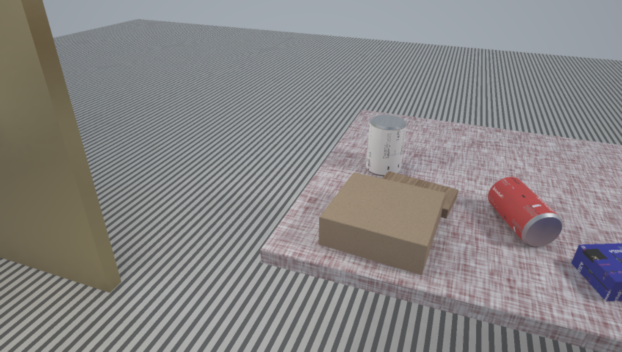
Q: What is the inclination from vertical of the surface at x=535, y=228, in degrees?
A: 0
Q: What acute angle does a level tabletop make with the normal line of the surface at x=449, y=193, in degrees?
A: 90
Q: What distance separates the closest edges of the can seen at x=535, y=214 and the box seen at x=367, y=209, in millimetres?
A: 93
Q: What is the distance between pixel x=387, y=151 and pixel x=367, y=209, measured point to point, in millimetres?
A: 210
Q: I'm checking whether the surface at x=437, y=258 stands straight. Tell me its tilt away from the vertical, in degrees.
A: 90
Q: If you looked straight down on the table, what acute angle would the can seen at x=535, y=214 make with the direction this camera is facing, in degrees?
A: 7
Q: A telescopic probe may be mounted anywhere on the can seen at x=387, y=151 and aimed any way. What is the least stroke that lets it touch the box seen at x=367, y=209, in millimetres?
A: 99
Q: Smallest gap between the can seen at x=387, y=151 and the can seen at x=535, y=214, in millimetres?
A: 184
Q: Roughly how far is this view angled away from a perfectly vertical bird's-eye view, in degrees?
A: 60
